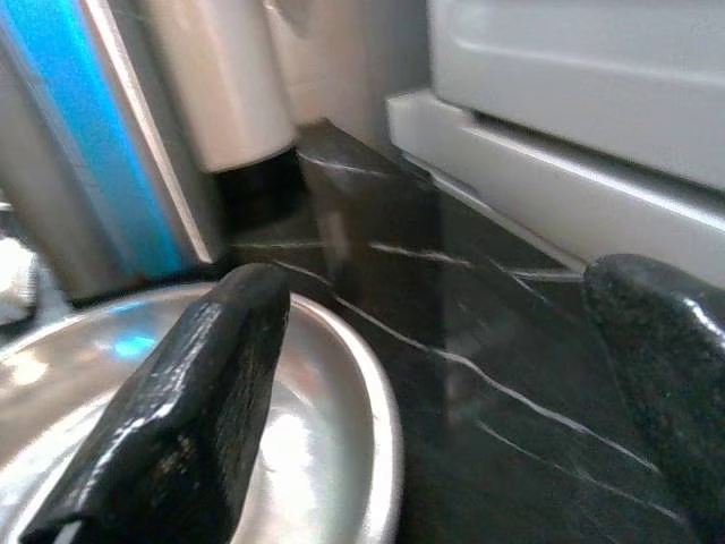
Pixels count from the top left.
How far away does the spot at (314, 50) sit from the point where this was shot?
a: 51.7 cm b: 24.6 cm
a
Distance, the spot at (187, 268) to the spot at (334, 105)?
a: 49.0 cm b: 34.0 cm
b
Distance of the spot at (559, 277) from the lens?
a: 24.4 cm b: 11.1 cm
a
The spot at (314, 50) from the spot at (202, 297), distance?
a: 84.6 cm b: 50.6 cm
b
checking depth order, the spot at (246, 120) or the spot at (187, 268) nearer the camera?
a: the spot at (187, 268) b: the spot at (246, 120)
a
